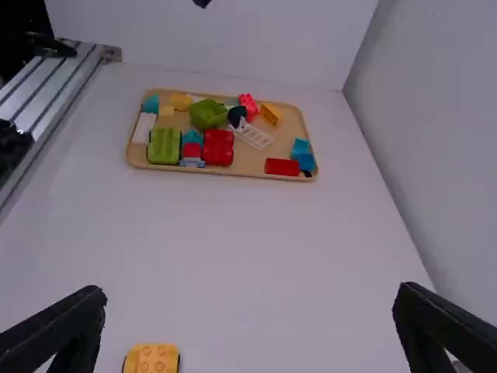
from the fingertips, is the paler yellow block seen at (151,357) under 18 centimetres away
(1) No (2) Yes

(1) No

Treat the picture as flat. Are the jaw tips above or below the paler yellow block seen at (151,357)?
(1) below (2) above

(2) above

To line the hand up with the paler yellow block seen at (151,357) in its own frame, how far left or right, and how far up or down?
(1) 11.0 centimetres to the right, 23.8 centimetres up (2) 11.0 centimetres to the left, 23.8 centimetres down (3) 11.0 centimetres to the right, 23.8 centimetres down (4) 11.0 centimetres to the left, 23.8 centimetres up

(2) 11.0 centimetres to the left, 23.8 centimetres down

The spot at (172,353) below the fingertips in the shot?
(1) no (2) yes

(2) yes

